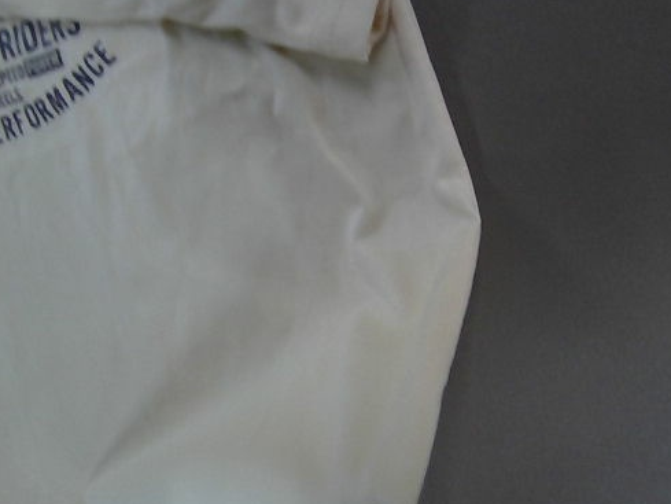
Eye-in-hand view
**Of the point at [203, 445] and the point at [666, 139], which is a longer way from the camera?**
The point at [203, 445]

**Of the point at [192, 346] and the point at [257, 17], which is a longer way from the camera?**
The point at [192, 346]

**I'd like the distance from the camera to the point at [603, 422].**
Roughly 0.241 m

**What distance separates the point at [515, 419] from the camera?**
Roughly 0.250 m

